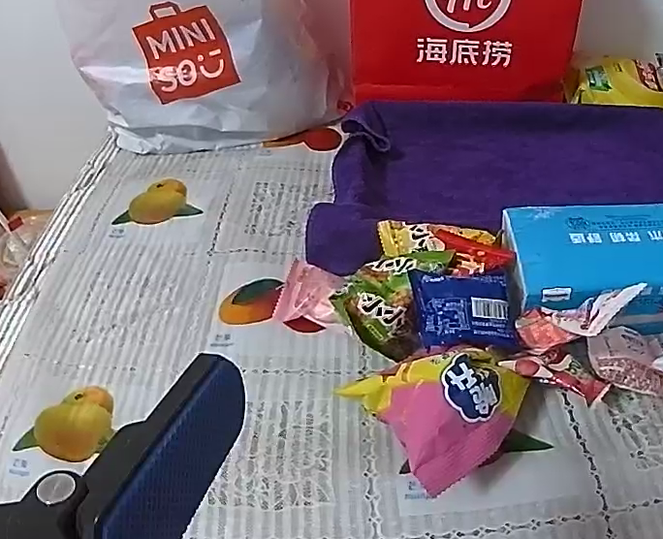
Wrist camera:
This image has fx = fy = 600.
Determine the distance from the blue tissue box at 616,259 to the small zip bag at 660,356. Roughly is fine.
0.07 m
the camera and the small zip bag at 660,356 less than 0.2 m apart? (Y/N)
N
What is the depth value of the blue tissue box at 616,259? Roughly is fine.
0.35 m
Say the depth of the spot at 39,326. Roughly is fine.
0.43 m
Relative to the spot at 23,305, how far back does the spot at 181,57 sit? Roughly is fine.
0.09 m
